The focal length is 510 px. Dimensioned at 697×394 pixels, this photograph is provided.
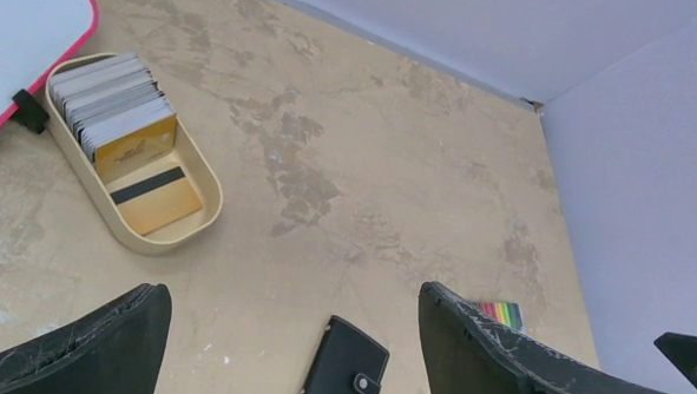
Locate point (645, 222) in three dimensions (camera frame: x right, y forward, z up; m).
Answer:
(0.466, 0.818, -0.040)

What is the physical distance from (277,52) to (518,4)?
382mm

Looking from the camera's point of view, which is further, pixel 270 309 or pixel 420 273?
pixel 420 273

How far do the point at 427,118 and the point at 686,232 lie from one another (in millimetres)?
415

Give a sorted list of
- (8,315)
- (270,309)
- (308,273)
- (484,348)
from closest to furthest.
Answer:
(484,348)
(8,315)
(270,309)
(308,273)

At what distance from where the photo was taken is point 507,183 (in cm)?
84.7

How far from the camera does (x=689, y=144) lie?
795mm

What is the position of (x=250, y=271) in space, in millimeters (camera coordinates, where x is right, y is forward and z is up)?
(-101, 512, -77)

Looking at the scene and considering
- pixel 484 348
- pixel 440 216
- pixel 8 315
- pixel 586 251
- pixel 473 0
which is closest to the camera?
pixel 484 348

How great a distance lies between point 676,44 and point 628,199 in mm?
262

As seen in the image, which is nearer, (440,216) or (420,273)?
(420,273)

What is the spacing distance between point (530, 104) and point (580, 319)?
0.413 meters

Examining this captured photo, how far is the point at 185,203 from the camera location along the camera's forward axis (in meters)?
0.486

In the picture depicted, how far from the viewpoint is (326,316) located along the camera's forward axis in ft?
1.789

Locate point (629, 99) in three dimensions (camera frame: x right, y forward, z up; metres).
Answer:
(0.477, 0.891, 0.165)

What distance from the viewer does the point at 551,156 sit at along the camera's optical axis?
0.983 metres

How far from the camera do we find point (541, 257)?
32.46 inches

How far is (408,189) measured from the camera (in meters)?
0.698

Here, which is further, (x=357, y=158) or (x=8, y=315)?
(x=357, y=158)

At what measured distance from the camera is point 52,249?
41.0cm

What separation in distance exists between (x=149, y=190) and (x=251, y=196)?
0.373 feet

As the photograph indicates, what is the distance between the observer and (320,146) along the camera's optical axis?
2.075 ft

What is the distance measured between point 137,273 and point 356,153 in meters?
0.324
